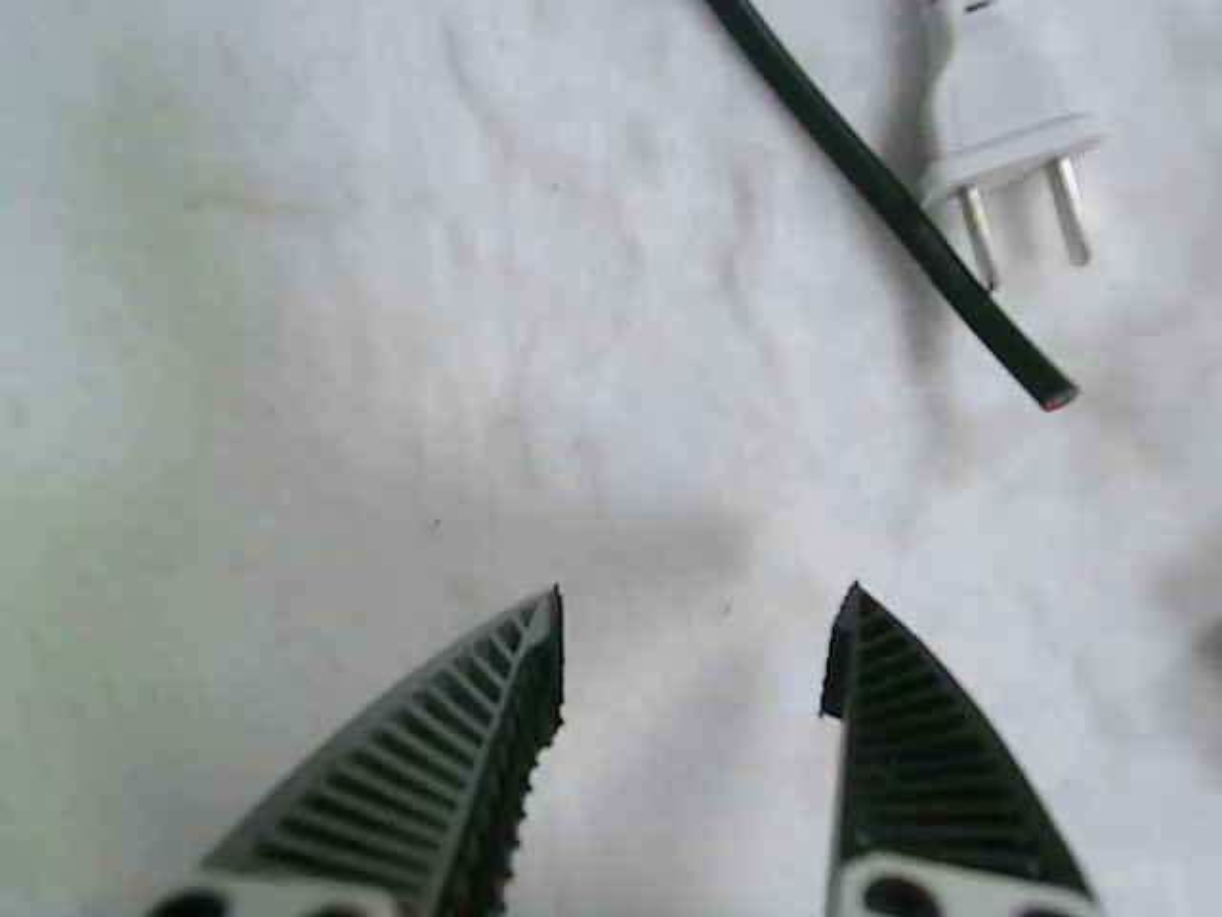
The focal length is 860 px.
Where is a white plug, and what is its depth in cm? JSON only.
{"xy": [1003, 123], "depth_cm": 11.8}
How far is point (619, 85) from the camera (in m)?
0.135
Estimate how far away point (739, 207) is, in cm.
13.4
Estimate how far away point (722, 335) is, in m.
0.137
